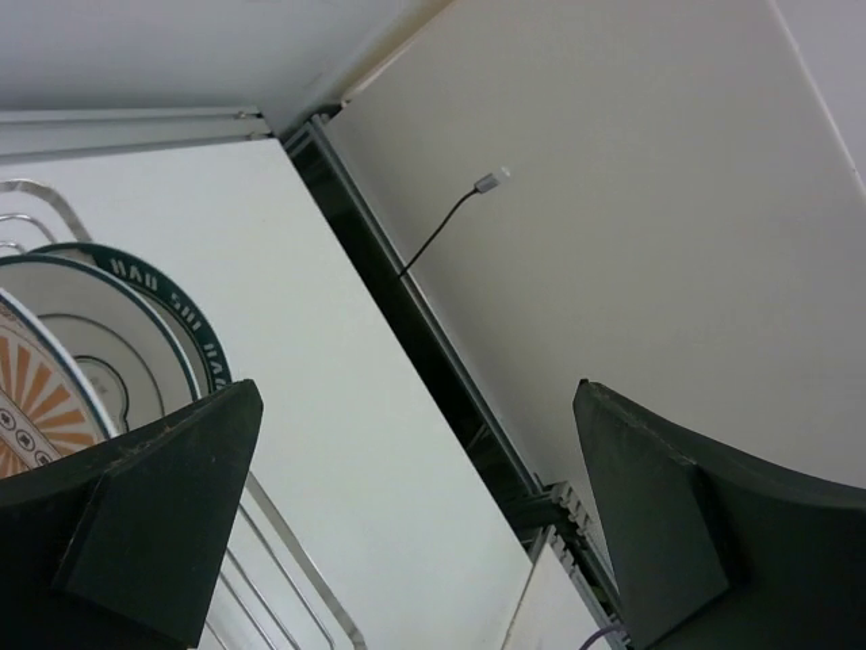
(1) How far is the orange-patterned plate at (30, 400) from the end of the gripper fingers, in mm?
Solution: 112 millimeters
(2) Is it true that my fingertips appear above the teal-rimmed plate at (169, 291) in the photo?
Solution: no
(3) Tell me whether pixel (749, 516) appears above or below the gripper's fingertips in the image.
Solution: below
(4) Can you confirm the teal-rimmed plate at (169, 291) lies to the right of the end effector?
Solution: no
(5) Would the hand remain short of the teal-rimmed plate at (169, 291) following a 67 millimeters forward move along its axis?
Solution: yes
